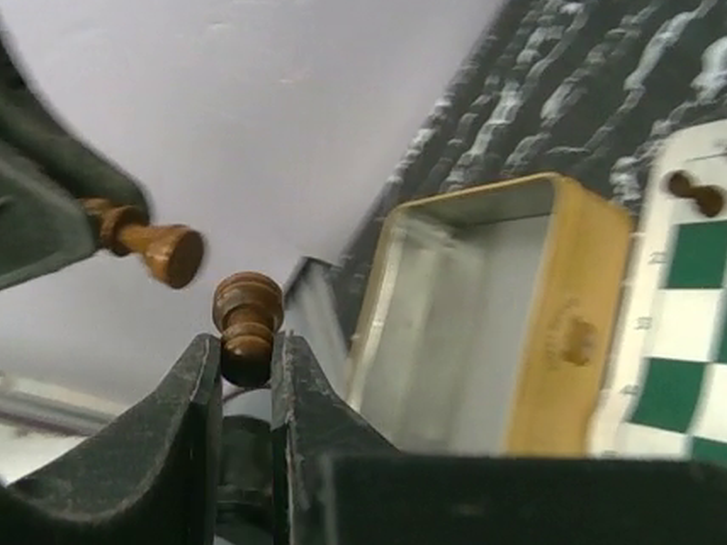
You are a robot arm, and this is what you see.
Q: Is the spot at column 563, row 216 more than 30 cm from where the picture was taken? True or false?
A: True.
Q: Is the spot at column 252, row 511 more than 30 cm from where the picture was taken? True or false?
A: True.
Q: Is the spot at column 350, row 311 more than 120 cm from where the picture was taken? True or false?
A: False.
Q: Is the spot at column 371, row 202 more than 40 cm from where the picture was taken? True or false?
A: True.
Q: Is the spot at column 24, row 304 more than 30 cm from where the picture was taken? True or false?
A: True.
